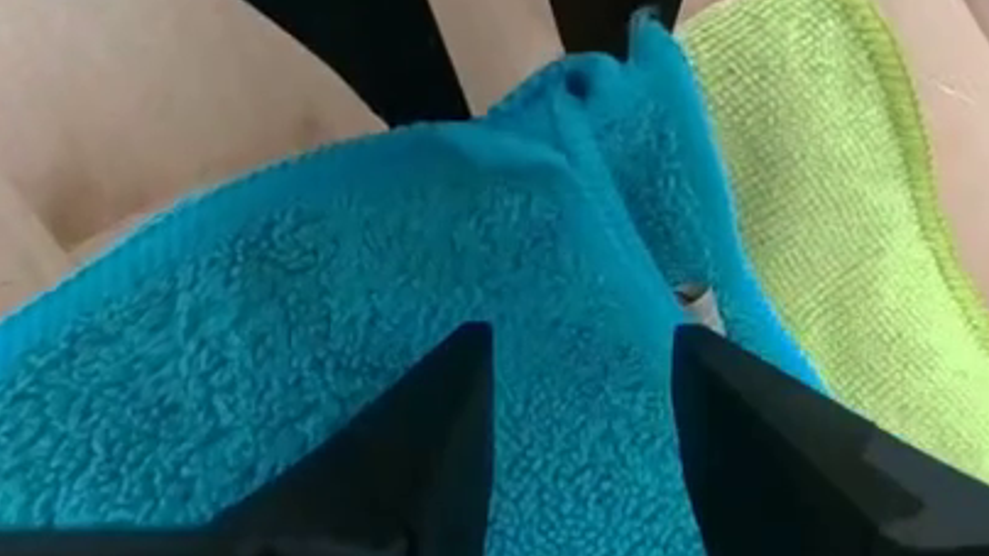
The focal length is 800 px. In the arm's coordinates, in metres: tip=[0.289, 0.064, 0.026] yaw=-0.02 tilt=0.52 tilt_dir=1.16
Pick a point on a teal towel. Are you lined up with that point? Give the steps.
Teal towel: pixel (576, 307)
Going straight down, the gripper lands at: (569, 354)
Offset right in the picture ≈ 0.001 m
Offset up in the picture ≈ 0.007 m
Picture right, in the arm's axes = (cos(yaw), sin(yaw)) = (cos(-0.02), sin(-0.02)) = (1.000, -0.020)
Picture up, in the arm's axes = (-sin(yaw), cos(yaw)) = (0.020, 1.000)
Move = offset right × picture right + offset up × picture up = 0.001 × (1.000, -0.020) + 0.007 × (0.020, 1.000) = (0.001, 0.007) m
Target = tip + move = (0.289, 0.064) + (0.001, 0.007) = (0.290, 0.071) m
Length of the move = √(0.001² + 0.007²) = 0.007 m
Lined up (within 0.02 m)? 0.007 < 0.02, so yes
